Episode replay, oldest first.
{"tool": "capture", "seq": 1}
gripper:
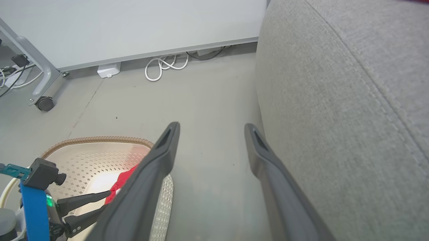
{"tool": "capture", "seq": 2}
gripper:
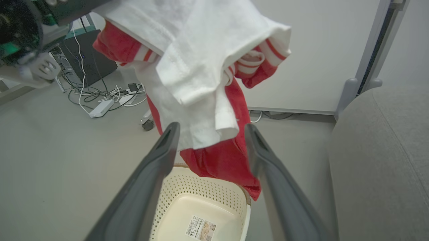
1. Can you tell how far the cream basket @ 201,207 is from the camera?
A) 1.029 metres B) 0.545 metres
B)
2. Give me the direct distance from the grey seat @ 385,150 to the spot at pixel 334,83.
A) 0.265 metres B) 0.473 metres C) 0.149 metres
B)
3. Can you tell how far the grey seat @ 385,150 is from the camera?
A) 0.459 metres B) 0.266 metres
B)
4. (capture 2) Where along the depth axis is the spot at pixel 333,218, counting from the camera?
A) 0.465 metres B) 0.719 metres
A)
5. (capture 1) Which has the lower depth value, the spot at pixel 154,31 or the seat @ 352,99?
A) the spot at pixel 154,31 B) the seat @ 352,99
B)
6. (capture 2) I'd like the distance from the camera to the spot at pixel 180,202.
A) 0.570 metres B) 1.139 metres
A)
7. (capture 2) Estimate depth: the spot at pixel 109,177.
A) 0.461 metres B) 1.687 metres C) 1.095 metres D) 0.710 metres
D)
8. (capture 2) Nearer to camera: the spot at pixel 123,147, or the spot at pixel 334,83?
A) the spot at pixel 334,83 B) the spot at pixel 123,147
A)
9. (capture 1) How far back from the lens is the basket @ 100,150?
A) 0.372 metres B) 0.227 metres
A)
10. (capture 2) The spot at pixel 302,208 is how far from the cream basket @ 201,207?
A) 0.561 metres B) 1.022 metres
A)
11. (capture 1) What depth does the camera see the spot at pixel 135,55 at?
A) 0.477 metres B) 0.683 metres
B)
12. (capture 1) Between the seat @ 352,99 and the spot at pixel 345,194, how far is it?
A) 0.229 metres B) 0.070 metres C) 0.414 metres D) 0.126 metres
B)
